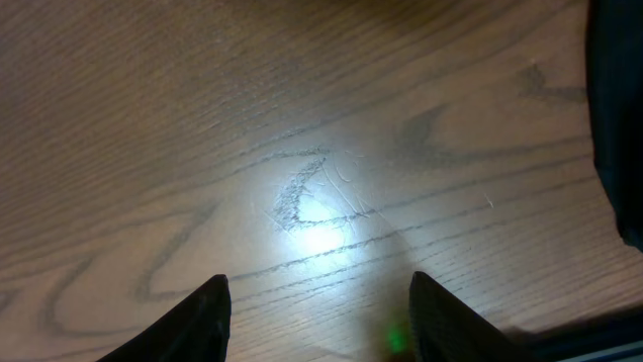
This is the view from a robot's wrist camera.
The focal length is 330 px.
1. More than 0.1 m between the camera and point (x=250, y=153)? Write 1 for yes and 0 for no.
1
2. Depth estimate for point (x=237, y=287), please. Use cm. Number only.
25
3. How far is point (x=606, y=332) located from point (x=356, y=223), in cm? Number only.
21
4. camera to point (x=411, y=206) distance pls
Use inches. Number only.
9
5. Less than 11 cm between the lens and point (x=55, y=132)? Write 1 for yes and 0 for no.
0
